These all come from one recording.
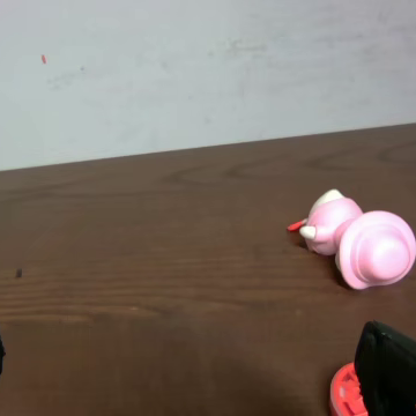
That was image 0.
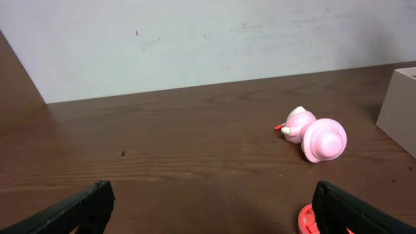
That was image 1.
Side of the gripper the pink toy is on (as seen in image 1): right
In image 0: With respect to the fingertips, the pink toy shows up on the right side of the frame.
